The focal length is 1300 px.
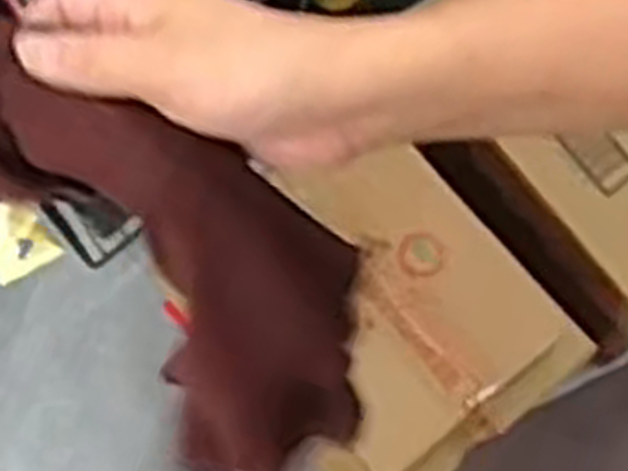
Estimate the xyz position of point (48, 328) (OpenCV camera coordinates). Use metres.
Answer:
(-0.292, 0.102, 1.448)

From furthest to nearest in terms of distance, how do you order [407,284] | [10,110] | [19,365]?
[19,365]
[407,284]
[10,110]

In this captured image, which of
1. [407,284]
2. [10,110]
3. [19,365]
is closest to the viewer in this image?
[10,110]

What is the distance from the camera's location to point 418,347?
1.13m

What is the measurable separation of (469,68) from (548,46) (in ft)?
0.09

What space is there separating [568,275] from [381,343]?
220mm

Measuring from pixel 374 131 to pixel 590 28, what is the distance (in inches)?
3.01

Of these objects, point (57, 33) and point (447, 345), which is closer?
point (57, 33)

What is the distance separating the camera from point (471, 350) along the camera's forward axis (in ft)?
3.71

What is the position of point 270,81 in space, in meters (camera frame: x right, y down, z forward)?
(-0.014, -0.049, 0.410)

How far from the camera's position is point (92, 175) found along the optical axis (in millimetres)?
437

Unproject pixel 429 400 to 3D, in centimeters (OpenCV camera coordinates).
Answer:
(9.9, 14.0, 112.8)

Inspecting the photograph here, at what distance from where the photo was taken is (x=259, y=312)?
1.551ft

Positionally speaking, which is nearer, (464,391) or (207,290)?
(207,290)

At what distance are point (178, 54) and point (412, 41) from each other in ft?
0.25

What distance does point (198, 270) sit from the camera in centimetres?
45.9

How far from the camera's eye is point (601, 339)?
124.6 centimetres

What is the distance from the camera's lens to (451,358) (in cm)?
112.7

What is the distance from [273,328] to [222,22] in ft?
0.40

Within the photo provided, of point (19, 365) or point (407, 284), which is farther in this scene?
point (19, 365)

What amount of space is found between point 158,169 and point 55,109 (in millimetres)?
39

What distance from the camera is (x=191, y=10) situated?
419 millimetres

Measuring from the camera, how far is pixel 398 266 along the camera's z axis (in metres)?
1.12
